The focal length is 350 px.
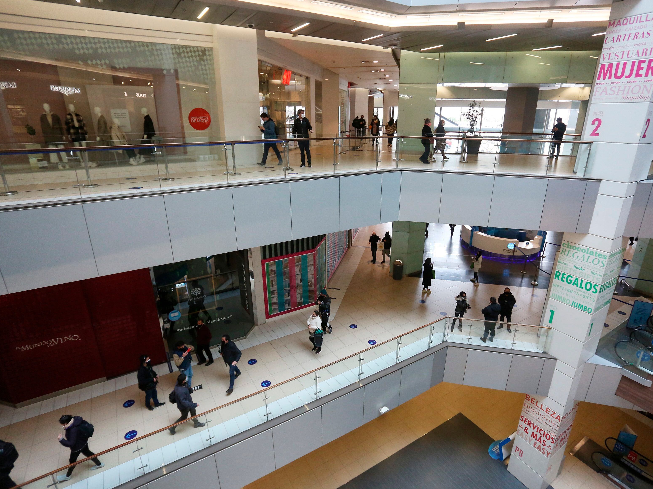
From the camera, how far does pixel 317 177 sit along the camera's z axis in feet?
27.9

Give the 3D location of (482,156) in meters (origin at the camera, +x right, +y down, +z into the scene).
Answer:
(4.06, -2.30, 9.07)

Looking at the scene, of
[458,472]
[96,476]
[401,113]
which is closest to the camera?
[96,476]

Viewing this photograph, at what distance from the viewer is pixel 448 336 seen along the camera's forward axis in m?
9.95

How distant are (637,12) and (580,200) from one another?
3913 mm

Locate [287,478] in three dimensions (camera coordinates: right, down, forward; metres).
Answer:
(-1.13, 6.87, 10.43)

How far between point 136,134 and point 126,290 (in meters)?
4.28

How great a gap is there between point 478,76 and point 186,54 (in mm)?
9666

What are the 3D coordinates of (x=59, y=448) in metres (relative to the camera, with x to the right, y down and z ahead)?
(-4.99, 3.82, 6.80)

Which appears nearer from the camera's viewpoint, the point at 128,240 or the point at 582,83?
the point at 128,240

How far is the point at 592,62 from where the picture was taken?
11495 mm

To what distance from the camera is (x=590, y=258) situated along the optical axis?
846 centimetres

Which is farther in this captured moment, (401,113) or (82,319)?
(401,113)

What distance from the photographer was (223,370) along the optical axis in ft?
29.2

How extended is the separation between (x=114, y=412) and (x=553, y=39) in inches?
565

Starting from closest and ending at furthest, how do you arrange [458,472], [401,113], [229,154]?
[229,154] → [458,472] → [401,113]

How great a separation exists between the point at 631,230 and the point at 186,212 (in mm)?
10060

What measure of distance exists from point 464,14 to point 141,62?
8.36 meters

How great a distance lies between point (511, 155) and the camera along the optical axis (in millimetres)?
8772

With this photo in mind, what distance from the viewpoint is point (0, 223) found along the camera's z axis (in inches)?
232

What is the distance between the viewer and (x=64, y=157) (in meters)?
6.29

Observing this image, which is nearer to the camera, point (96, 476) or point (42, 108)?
point (96, 476)

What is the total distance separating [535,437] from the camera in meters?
10.3
